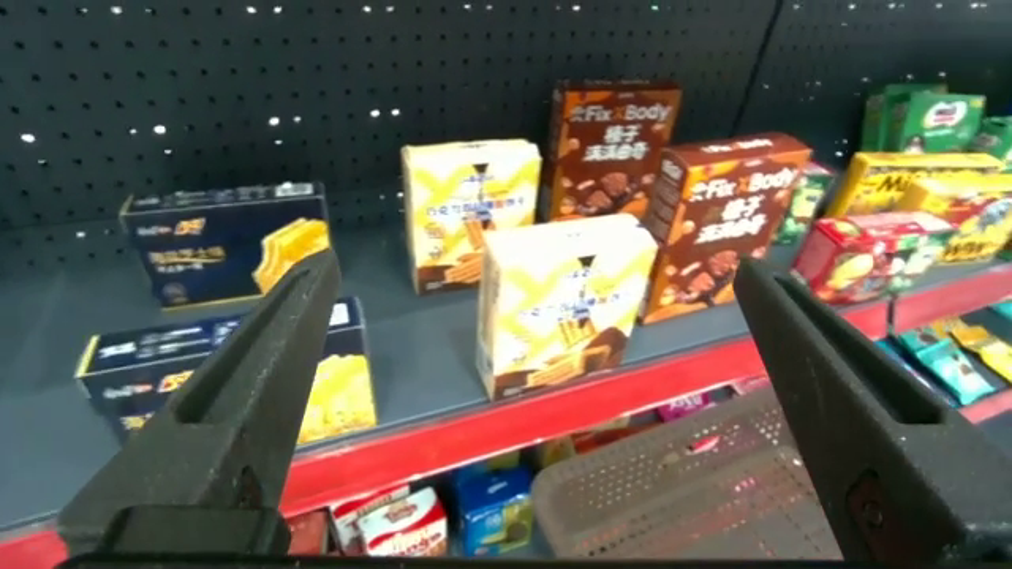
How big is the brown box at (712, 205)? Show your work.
Actual span: about 19.7 cm
Edge pixels: (663, 317), (744, 136)
Span in pixels = sqrt((744 - 663)^2 + (317 - 136)^2) = 198 px
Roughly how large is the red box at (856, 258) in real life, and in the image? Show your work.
Actual span: about 15.9 cm
Edge pixels: (793, 264), (941, 251)
Span in pixels = sqrt((941 - 793)^2 + (264 - 251)^2) = 149 px
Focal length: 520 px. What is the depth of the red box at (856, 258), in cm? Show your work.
Depth = focal length * actual span / span in pixels = 520 * 15.9 / 149 = 55.5 cm
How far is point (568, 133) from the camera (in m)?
0.587
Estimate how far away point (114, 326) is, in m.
0.476
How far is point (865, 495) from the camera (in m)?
0.078
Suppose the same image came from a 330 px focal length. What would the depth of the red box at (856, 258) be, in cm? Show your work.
Depth = focal length * actual span / span in pixels = 330 * 15.9 / 149 = 35.2 cm
